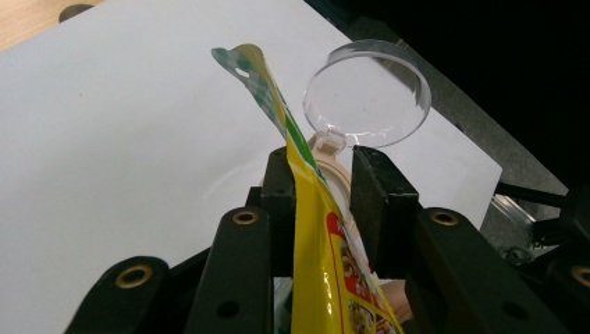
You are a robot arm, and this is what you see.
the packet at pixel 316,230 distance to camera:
77 mm
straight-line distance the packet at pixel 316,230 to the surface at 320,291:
15 mm
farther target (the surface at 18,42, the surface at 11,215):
the surface at 18,42
